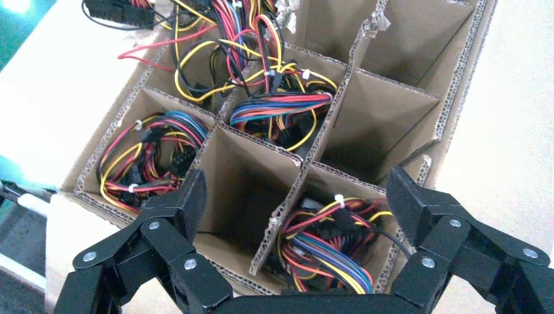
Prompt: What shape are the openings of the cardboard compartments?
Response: They are roughly rectangular.

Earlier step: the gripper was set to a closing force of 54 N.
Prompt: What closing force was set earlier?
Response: 54 N

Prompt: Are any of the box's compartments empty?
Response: Yes, some are empty.

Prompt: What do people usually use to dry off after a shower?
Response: A towel

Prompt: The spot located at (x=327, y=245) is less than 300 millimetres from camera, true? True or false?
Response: true

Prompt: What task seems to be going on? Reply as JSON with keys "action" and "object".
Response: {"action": "picking or packing", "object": "cable bundles"}

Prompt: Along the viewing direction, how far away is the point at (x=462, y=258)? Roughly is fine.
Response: 103 millimetres

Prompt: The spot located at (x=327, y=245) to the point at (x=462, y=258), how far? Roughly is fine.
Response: 104 millimetres

